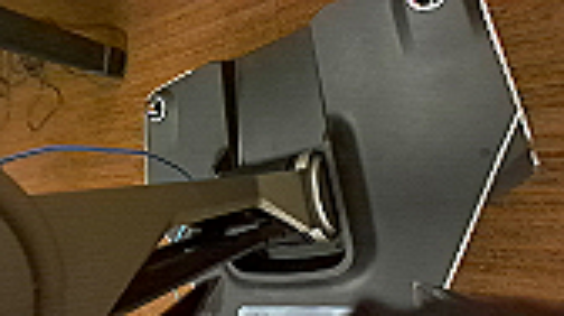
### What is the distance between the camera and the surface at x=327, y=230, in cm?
Its depth is about 38.1 centimetres.

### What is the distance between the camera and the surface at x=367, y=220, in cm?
Its depth is about 41.3 centimetres.

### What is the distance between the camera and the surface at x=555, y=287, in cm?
Its depth is about 45.8 centimetres.

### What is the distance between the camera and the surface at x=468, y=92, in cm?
Its depth is about 38.5 centimetres.

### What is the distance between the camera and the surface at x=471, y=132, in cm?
Its depth is about 37.6 centimetres.

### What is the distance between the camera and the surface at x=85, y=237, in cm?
Its depth is about 14.9 centimetres.

